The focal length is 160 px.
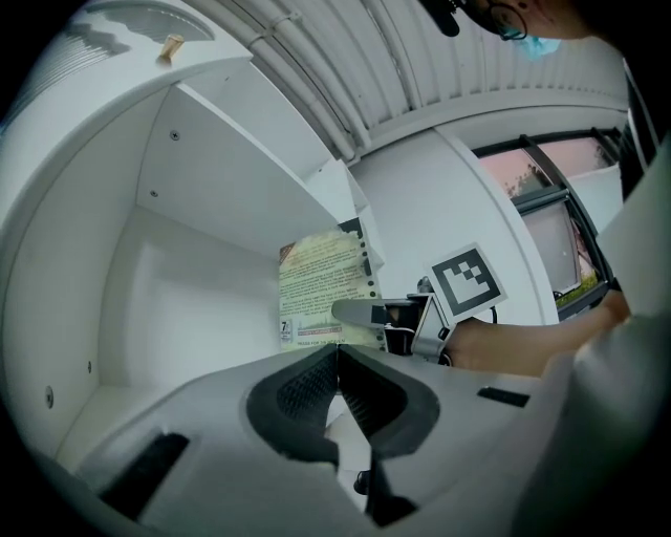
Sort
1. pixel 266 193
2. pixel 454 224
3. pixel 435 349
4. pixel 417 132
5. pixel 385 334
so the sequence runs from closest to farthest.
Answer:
pixel 435 349 < pixel 385 334 < pixel 266 193 < pixel 454 224 < pixel 417 132

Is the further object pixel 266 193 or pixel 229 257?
pixel 229 257

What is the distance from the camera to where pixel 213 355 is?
23.7cm

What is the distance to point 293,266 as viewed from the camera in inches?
10.96

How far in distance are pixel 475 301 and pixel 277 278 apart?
44.0 centimetres

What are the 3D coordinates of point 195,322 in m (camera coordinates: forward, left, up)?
(0.229, 0.261, -0.103)

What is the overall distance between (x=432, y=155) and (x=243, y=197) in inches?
54.93

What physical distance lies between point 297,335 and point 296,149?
53.7cm

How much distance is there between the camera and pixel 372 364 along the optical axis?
73mm

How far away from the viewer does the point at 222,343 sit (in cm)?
26.2

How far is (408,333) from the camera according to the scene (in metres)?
0.154

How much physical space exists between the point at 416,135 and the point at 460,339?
5.589 ft

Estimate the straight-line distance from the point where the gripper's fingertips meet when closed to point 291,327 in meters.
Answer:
0.163

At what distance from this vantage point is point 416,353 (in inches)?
5.26

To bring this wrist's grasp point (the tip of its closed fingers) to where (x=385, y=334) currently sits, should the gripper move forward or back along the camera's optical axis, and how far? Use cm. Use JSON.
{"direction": "forward", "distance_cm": 7.1}

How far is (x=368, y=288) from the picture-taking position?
0.207 meters

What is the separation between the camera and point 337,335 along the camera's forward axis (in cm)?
20.8

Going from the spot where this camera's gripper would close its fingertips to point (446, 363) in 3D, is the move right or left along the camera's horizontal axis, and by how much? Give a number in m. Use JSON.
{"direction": "right", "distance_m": 0.106}

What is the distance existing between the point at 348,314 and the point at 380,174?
1330mm

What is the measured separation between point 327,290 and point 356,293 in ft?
0.152

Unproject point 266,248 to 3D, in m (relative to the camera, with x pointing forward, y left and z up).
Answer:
(0.389, 0.178, 0.050)

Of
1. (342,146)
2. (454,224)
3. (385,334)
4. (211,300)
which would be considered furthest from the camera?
(342,146)

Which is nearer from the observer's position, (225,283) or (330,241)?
(330,241)

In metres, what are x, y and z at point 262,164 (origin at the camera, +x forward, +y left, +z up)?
(0.183, 0.100, 0.141)

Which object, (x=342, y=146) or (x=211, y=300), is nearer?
(x=211, y=300)

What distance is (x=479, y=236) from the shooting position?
0.710 meters

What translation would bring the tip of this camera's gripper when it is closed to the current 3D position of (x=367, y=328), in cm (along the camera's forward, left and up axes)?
(8.2, -3.2, -2.5)
